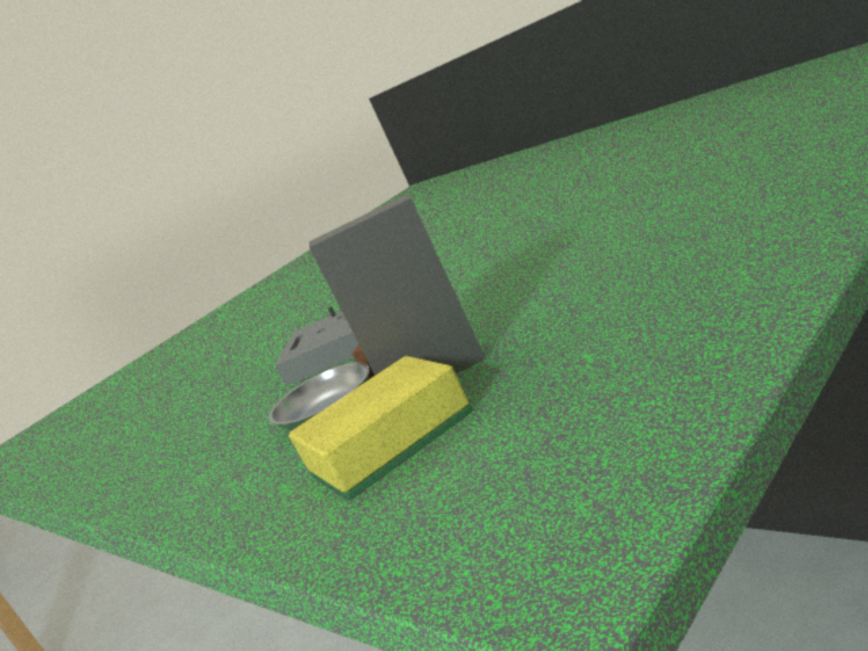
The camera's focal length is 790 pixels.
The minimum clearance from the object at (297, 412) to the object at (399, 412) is 0.046 m.
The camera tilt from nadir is 73°.
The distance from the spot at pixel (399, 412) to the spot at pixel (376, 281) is 0.126 m.
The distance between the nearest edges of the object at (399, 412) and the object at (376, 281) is 0.017 m.
